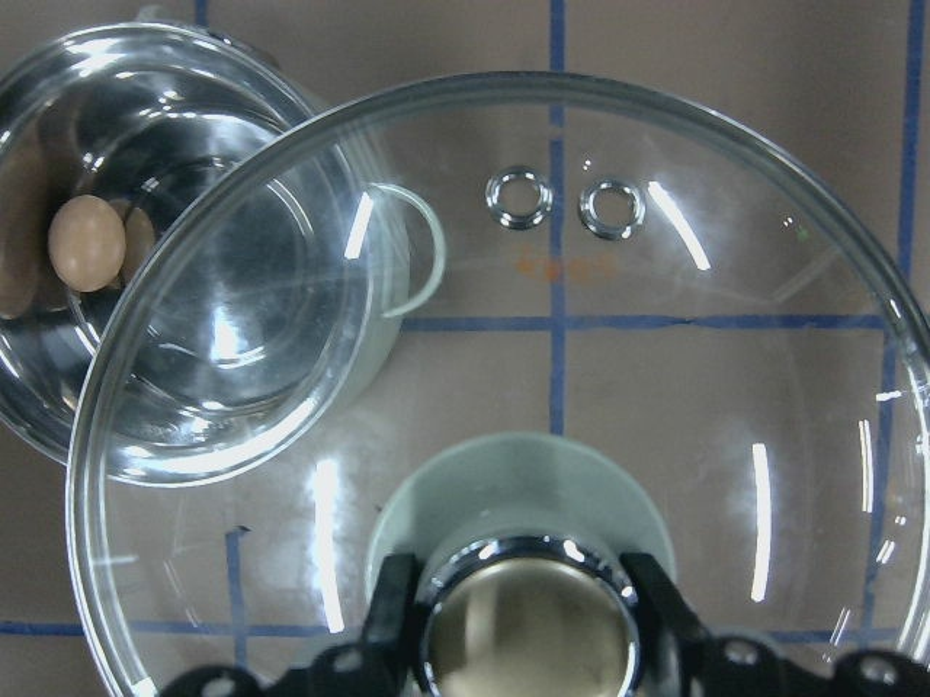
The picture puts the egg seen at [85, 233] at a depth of forty-one centimetres.
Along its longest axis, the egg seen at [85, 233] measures six centimetres.
